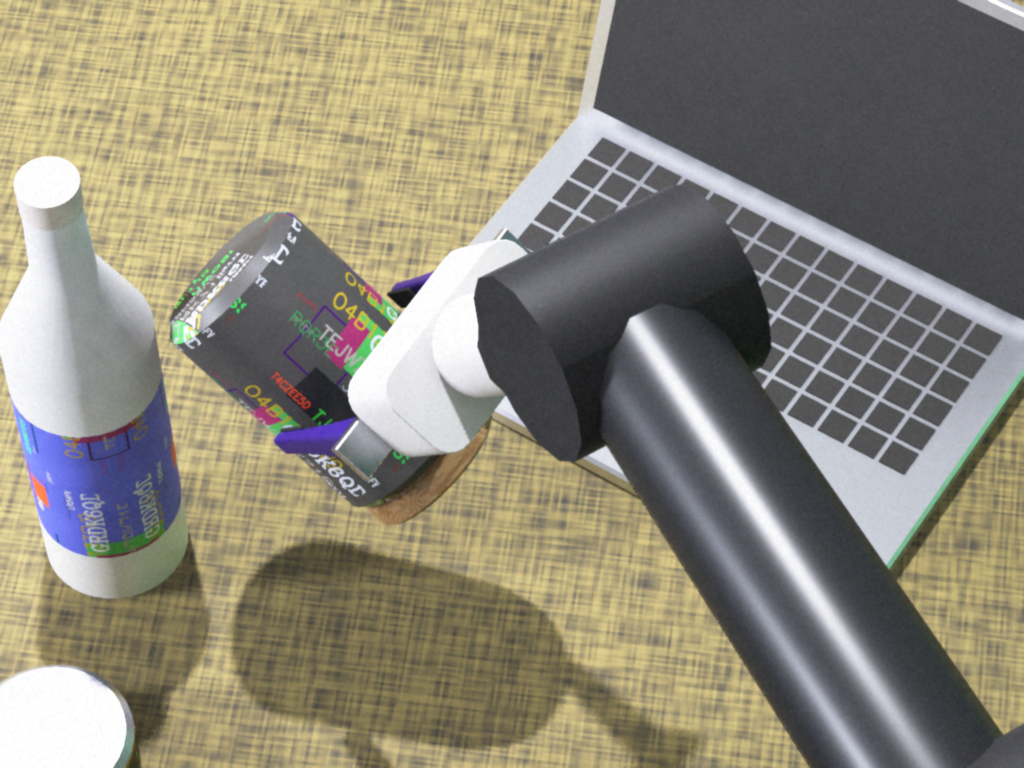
In three-dimensional space, how far apart are the jar at (303, 353) and the bottle at (89, 400)?
About 0.4 ft
At what distance from the camera does the bottle at (89, 400) appear?
About 5.0 ft
distance from the spot at (732, 9) to the spot at (543, 49)?
About 0.6 ft
